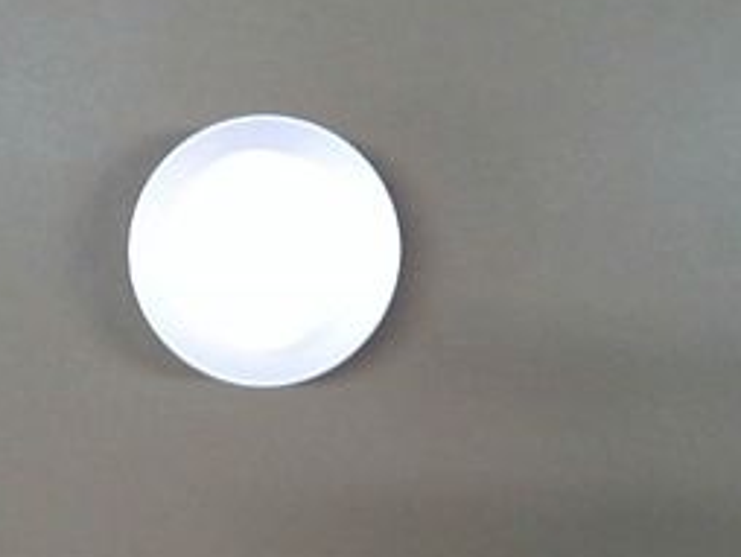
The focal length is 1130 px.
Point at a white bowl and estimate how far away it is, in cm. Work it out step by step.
Pixel: (264, 255)
Edge pixels: (129, 250), (401, 250)
Apparent size = 401 - 129 = 272 px
Physical size ~ 12.5 cm
Depth = focal length * physical size / apparent size = 1130 * 12.5 / 272 = 51.9 cm
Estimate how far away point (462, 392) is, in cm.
55.4
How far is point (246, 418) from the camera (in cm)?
55.6
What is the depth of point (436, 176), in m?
0.541
